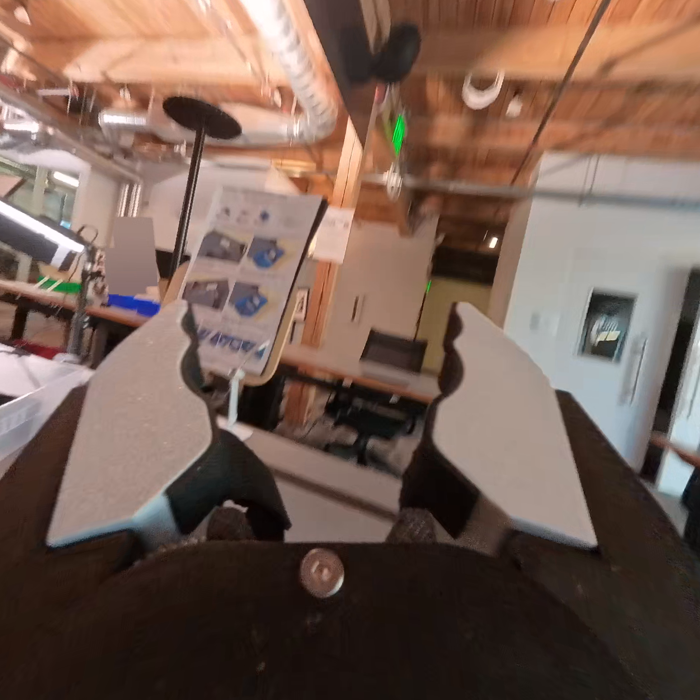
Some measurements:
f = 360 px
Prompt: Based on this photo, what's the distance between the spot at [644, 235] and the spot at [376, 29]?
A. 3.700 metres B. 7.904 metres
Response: A

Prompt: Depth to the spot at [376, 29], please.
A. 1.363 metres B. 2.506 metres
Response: B

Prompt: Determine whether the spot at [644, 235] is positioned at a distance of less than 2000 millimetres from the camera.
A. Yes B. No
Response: B

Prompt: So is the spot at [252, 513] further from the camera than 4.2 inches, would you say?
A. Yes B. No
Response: A

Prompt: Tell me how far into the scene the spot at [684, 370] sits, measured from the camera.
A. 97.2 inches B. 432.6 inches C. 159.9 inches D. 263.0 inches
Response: C

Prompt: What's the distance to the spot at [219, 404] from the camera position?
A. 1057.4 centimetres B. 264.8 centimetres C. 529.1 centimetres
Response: B

